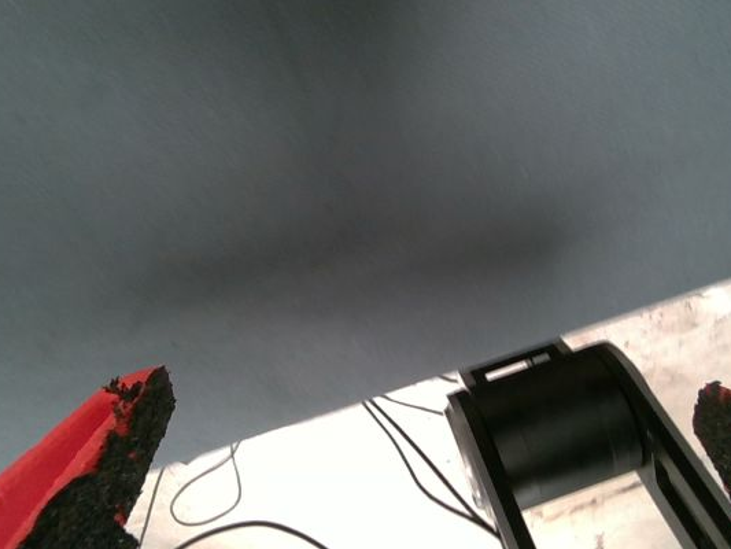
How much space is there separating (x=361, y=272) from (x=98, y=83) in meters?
0.080

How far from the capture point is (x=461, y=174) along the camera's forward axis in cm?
14.2

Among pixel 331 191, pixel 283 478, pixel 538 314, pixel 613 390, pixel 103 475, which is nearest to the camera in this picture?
pixel 103 475

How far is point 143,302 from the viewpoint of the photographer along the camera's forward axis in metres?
0.147

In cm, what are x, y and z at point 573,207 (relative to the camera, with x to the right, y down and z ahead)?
(6.2, -2.0, 15.6)

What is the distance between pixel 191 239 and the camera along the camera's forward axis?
0.139 meters

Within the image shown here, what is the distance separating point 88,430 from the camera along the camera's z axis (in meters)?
0.078

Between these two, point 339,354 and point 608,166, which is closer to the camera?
point 608,166

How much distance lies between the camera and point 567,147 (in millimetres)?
144

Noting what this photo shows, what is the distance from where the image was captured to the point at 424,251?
155 millimetres

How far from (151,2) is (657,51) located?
120 mm

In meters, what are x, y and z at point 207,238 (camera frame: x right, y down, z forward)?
(-0.041, -0.009, 0.139)

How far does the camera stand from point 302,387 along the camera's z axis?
0.584 ft

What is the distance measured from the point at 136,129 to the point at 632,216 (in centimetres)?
14.1

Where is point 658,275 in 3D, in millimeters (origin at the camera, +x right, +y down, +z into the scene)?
(101, 0, 180)

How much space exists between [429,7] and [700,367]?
2.066 m

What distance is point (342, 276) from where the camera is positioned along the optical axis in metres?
0.155

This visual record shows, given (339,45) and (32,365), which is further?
(32,365)

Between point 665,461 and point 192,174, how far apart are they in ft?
1.537

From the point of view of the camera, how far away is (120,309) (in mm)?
147

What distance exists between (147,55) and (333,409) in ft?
0.406

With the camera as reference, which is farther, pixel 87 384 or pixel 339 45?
pixel 87 384

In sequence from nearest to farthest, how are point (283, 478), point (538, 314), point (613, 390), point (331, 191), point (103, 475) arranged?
point (103, 475)
point (331, 191)
point (538, 314)
point (613, 390)
point (283, 478)
